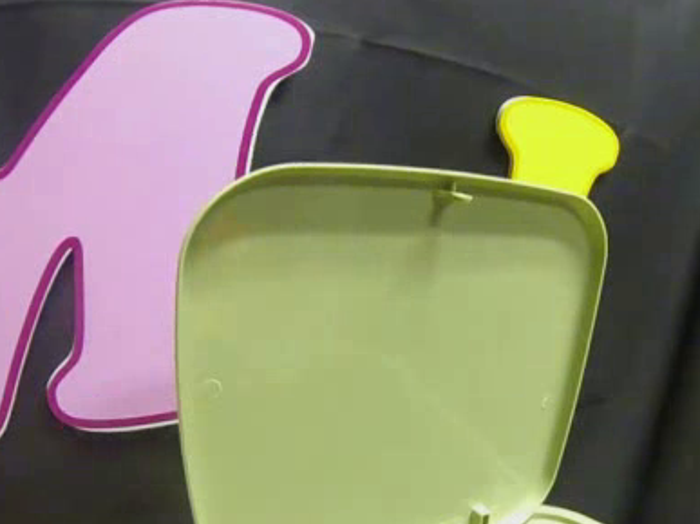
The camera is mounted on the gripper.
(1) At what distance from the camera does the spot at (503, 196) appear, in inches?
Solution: 8.9
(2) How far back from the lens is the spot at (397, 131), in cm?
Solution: 41.5
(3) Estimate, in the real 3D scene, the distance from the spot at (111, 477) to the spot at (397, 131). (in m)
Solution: 0.334
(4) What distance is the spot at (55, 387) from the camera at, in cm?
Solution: 32.3
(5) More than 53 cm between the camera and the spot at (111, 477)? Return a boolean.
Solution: false
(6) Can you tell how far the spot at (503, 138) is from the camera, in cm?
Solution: 46.4
